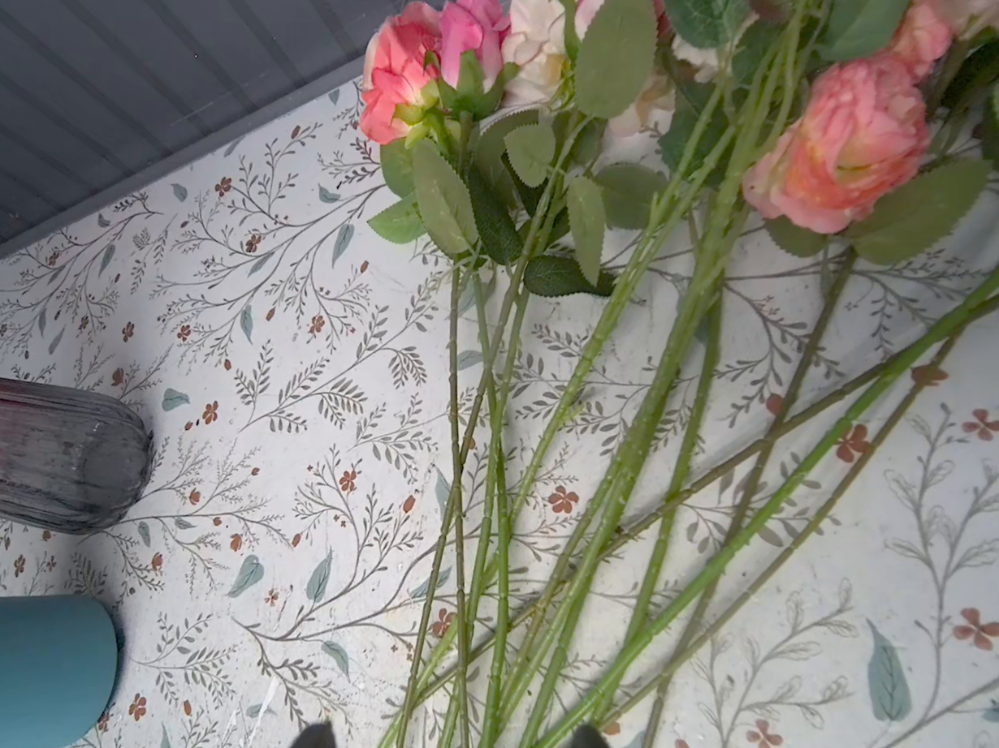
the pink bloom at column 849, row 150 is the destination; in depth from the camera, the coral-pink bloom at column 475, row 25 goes closer
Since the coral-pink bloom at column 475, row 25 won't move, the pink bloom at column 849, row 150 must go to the left in the image to meet it.
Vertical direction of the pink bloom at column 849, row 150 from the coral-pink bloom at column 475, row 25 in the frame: down
